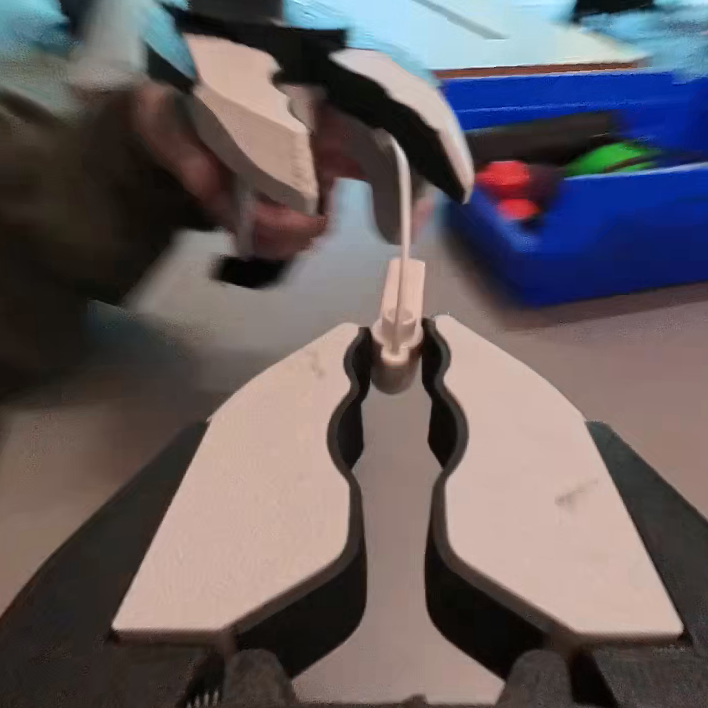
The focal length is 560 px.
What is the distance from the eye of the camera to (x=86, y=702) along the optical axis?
59 millimetres

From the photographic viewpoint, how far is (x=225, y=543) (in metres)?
0.075

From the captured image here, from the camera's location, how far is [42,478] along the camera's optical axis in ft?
0.938

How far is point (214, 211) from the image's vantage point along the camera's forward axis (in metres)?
0.249

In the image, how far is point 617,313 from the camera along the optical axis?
1.284ft

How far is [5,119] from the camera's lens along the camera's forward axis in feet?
0.979

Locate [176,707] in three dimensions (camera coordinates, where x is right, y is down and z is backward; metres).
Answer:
(-0.018, 0.036, -0.058)

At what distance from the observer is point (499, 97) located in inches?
19.39

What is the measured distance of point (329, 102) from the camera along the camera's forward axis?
21.2 centimetres

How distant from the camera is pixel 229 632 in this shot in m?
0.064
